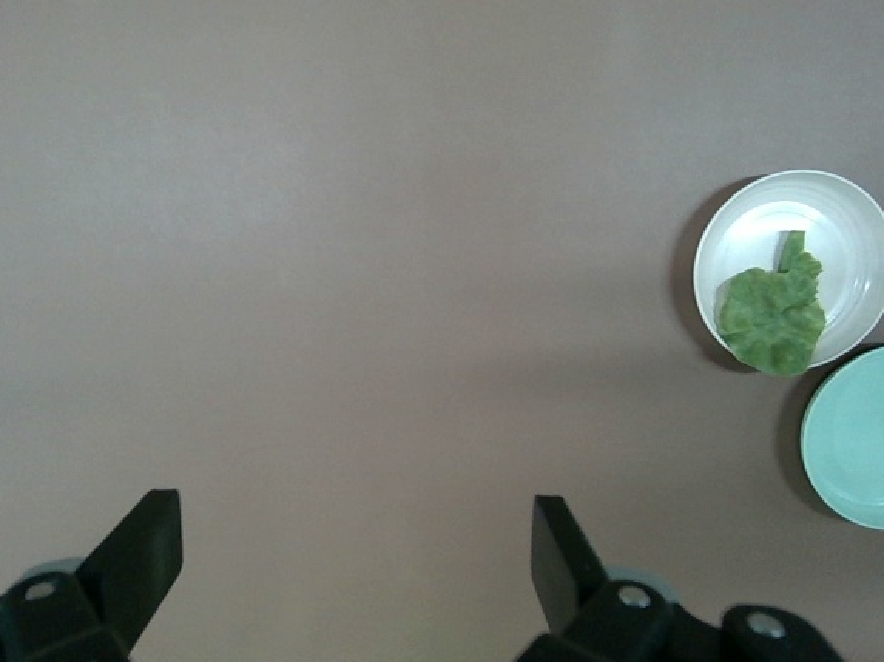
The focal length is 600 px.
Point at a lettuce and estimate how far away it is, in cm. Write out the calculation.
Pixel: (772, 315)
Edges: (715, 309), (818, 300)
Size in pixels = √((818 − 715)² + (309 − 300)²) = 103 px
Real size ≈ 9.7 cm
Distance = focal length × real size / size in pixels = 600 × 9.7 / 103 = 56.5 cm
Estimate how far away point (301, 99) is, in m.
0.595
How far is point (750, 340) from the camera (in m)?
0.590
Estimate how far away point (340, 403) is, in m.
0.630
